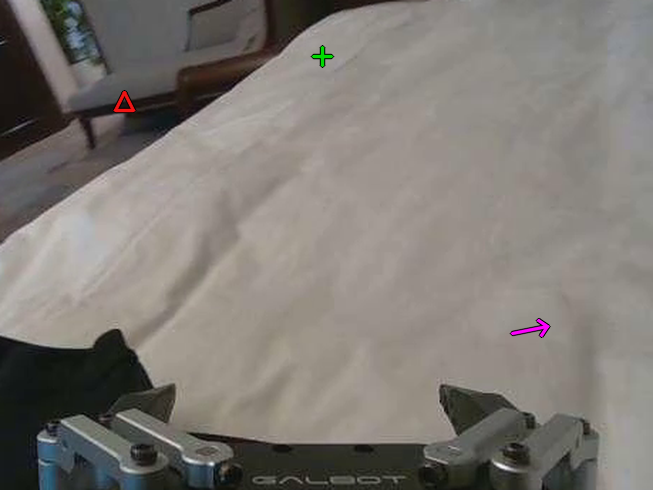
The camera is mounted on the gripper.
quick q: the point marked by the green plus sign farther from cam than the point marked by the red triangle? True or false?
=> False.
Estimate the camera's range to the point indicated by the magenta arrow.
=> 31.6 cm.
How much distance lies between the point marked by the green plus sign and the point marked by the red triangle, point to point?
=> 272.1 cm.
